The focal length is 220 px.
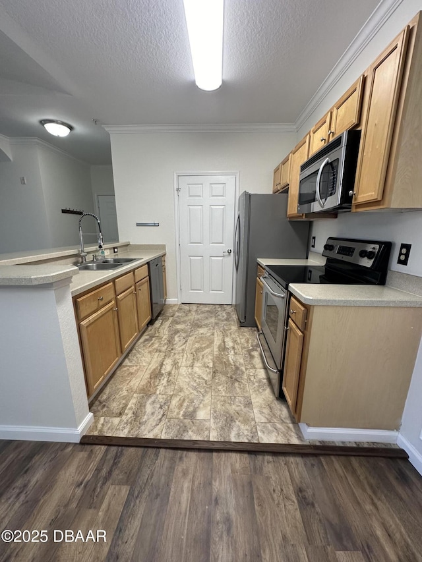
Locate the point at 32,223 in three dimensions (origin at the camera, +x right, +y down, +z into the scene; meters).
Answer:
(-3.39, -1.09, 4.14)

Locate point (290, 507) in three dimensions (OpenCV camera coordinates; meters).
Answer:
(0.37, 1.06, 1.02)

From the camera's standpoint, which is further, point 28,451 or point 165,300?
point 165,300

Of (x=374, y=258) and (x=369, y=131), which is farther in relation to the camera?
(x=374, y=258)

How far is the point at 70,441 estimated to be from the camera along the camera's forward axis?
1332 mm

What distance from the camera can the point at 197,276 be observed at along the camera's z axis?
3666mm

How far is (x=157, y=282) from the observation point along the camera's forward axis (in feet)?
10.2

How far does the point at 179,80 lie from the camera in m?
2.14

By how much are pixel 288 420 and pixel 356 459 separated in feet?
1.29

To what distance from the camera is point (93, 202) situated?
5.47 meters

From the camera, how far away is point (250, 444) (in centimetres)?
131

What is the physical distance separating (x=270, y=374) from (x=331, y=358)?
743 mm

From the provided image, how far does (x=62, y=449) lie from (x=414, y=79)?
2596mm

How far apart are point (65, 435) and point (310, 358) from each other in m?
1.53

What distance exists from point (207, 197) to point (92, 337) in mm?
2603

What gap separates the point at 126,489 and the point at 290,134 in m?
4.06

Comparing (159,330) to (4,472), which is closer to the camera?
(4,472)

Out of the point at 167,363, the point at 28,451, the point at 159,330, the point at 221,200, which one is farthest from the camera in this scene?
the point at 221,200

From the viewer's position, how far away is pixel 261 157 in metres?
3.21

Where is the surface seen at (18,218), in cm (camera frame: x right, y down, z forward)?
(-364, -118, 411)

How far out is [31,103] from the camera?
261 cm

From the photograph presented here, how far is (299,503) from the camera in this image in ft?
3.41

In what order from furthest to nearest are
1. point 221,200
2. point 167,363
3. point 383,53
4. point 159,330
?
point 221,200, point 159,330, point 167,363, point 383,53
